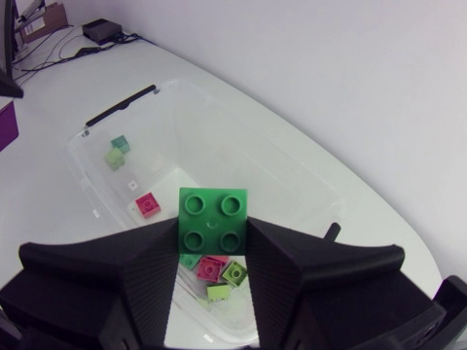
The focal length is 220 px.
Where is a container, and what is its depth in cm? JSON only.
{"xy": [233, 137], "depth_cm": 27.7}
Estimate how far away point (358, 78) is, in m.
0.35
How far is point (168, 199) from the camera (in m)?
0.38
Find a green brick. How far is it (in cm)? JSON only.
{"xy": [212, 221], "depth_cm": 9.4}
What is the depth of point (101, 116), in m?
0.24
